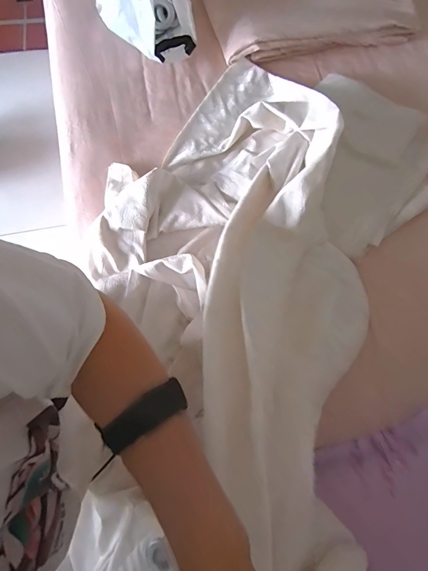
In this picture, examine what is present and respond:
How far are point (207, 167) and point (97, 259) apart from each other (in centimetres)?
35.8

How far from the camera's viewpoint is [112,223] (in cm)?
78.9

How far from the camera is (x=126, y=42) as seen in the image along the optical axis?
0.849 m

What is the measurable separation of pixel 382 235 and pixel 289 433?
0.558 meters

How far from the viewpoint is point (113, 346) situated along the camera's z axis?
0.937ft

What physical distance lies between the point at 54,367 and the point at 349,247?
76.2cm

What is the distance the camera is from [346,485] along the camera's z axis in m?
0.816

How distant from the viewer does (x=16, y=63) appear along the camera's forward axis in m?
1.249

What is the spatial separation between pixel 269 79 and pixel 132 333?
0.837 meters

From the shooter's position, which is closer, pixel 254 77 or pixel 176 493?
pixel 176 493

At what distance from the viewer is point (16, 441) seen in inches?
9.56

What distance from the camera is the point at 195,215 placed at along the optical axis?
815mm

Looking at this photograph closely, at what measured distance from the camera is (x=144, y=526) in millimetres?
718

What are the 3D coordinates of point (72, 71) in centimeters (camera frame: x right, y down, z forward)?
(-37.6, -57.2, 83.4)

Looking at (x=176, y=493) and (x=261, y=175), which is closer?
(x=176, y=493)

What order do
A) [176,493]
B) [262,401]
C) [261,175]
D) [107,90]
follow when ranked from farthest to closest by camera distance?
[107,90] → [261,175] → [262,401] → [176,493]

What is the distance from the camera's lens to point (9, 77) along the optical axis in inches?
49.20

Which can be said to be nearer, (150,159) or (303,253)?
(303,253)

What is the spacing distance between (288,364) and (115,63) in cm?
85.2

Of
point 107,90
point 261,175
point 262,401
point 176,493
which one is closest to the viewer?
point 176,493

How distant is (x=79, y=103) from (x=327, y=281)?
75.6 centimetres

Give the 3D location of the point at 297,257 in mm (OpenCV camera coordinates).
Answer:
(177, -67, 757)

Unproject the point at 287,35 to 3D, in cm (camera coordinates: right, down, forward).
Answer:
(18.0, -61.5, 79.0)
